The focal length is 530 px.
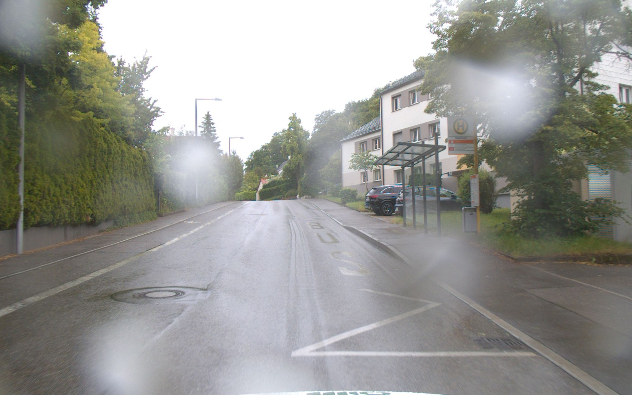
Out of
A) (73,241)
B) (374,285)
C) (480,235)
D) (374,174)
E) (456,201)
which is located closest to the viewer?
(374,285)

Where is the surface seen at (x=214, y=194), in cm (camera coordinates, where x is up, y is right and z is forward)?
(3, -1001, 4996)

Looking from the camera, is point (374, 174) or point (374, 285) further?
point (374, 174)

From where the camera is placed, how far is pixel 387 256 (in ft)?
42.3

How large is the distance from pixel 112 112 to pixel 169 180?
334 inches

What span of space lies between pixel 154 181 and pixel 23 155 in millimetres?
13338

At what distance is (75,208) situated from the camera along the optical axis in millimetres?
15620

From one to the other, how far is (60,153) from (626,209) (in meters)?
14.8

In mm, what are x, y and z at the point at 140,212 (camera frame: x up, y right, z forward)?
(-775, -7942, 23353)

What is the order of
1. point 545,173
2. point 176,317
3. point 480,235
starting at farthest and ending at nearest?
point 480,235 → point 545,173 → point 176,317

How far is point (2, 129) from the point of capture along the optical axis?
11.9 m

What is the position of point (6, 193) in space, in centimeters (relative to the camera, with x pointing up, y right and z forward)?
(3, -717, 1209)

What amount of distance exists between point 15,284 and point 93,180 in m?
8.86

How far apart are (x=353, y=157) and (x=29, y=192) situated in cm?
4128

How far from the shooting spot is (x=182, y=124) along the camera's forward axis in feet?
166

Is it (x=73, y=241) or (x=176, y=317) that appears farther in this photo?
(x=73, y=241)

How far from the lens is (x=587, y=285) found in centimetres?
812

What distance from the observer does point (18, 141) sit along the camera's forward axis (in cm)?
1261

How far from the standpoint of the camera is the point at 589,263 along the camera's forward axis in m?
10.6

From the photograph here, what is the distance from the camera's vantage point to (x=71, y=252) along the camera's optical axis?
13.1 meters

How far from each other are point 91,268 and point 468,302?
7549mm

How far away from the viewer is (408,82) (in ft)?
132

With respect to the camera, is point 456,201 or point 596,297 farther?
point 456,201
